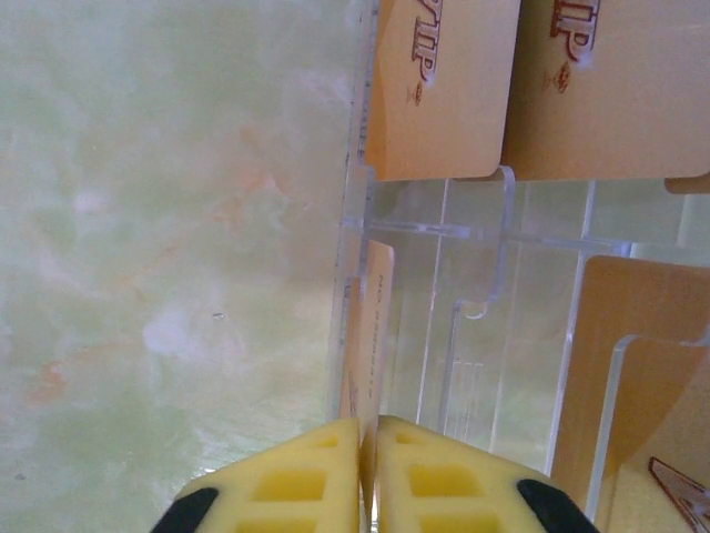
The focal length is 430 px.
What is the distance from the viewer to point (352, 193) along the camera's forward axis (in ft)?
0.430

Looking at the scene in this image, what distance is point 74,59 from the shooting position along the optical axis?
0.125m

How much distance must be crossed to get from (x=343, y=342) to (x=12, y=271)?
104mm

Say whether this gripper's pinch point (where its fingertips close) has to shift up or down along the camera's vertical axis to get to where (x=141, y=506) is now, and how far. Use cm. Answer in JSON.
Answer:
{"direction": "down", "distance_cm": 4.3}

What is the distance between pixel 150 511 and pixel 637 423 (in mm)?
145

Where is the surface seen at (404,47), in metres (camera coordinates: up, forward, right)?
(0.055, 0.107, 0.012)

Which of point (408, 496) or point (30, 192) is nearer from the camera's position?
point (408, 496)

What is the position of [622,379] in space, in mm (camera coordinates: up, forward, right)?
(-21, 81, 50)

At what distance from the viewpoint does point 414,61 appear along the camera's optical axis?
10.3 centimetres

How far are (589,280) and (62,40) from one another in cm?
15.4

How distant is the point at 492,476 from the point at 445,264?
2.99 inches

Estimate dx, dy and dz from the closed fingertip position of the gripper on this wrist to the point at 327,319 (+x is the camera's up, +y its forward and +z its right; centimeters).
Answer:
(2.0, 4.3, -1.1)

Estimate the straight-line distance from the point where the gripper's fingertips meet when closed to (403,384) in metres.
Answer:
0.048

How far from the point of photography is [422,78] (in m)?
0.101

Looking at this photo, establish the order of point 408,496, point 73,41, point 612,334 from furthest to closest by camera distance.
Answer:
point 73,41, point 612,334, point 408,496

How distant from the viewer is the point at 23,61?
12.5 cm

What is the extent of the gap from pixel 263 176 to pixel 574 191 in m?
0.095

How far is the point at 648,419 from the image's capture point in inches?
3.04

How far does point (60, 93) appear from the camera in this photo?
0.413 feet

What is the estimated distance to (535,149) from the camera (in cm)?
8.6

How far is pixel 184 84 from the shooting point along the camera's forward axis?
0.127 m

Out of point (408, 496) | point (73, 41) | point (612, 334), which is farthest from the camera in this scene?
point (73, 41)

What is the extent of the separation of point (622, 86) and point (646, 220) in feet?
0.257

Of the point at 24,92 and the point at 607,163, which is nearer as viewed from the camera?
the point at 607,163

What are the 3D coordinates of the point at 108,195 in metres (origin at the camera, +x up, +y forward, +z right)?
(0.022, 0.130, -0.076)

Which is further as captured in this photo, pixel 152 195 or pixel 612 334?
pixel 152 195

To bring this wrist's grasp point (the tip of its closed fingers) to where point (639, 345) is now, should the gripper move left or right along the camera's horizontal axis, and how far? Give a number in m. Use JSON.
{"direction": "right", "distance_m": 0.050}
